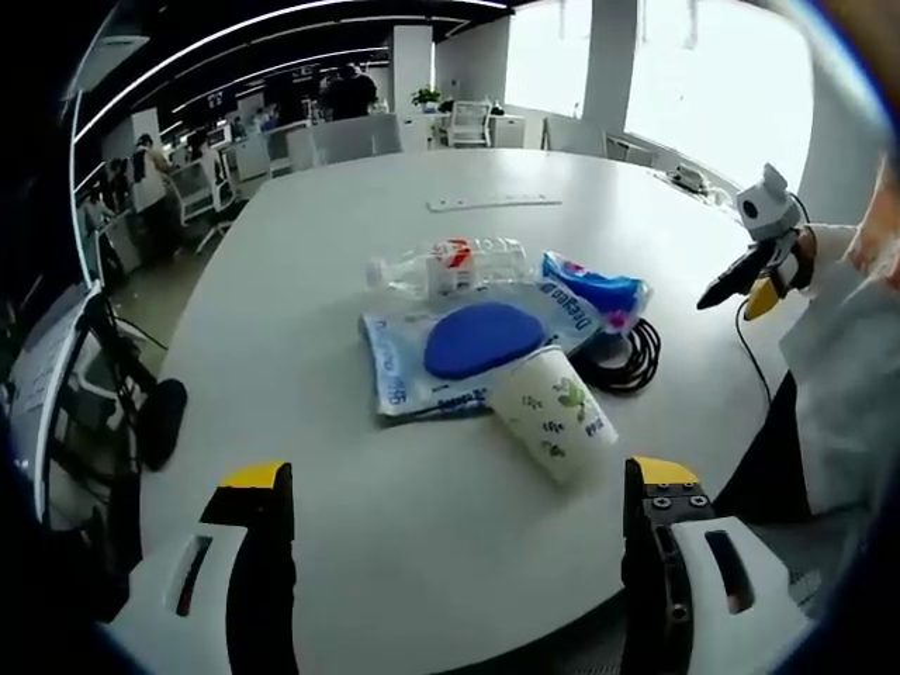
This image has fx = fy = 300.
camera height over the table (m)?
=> 0.211 meters.
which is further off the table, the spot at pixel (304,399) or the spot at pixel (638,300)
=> The spot at pixel (638,300).
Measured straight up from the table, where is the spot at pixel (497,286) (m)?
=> 0.020 meters.
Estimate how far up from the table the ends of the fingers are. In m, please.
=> 0.087 meters.
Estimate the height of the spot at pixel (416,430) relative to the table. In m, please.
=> 0.000 meters.
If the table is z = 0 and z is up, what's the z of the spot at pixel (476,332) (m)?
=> 0.017 meters.
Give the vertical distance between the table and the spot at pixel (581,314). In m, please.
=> 0.039 meters.
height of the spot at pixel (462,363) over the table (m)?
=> 0.015 meters.
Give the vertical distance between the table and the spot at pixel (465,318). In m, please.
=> 0.017 meters.
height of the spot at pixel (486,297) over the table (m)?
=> 0.018 meters.
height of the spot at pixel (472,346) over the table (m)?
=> 0.017 meters.
